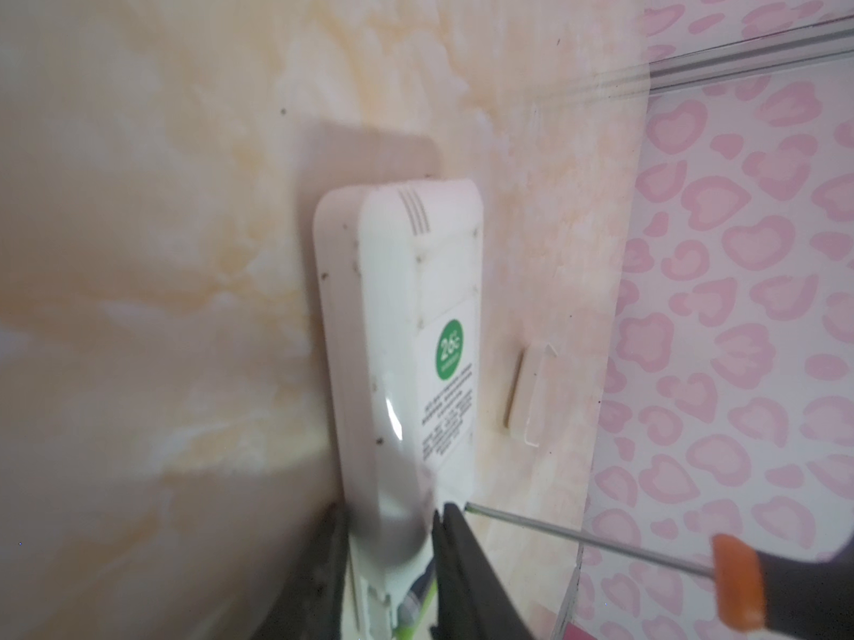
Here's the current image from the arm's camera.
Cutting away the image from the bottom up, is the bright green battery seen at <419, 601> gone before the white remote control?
yes
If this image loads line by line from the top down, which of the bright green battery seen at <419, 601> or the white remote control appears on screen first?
the white remote control
